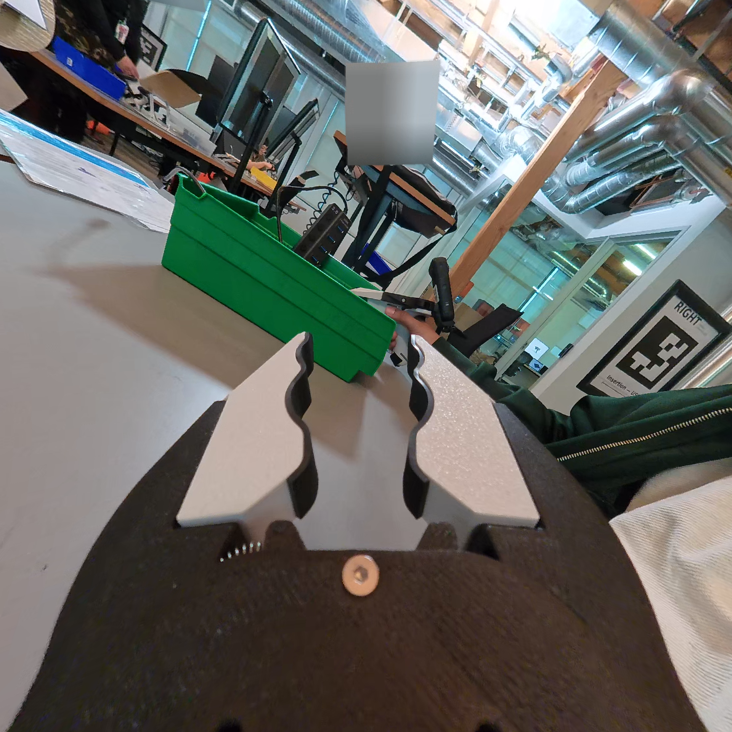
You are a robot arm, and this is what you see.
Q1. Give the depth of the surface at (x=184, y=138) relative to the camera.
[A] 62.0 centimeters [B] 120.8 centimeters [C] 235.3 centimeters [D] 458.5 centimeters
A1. [C]

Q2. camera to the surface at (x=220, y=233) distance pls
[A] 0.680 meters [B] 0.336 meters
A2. [B]

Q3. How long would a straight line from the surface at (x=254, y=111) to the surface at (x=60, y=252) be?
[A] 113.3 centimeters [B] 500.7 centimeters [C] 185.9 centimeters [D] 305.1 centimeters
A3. [A]

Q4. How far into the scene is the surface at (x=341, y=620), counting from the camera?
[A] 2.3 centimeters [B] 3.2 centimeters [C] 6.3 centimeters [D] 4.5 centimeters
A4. [D]

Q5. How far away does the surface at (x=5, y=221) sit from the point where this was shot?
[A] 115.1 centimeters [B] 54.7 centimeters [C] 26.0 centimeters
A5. [C]

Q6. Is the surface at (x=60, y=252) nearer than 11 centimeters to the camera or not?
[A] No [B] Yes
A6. [A]

